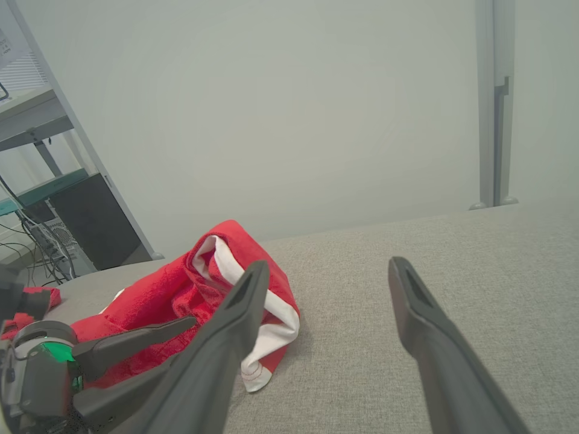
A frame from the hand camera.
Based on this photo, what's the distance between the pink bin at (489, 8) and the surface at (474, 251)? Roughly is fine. This image doesn't seem to have a pink bin in it.
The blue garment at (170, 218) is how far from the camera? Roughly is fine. I can't find the blue garment in this picture.
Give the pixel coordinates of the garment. (180, 283)
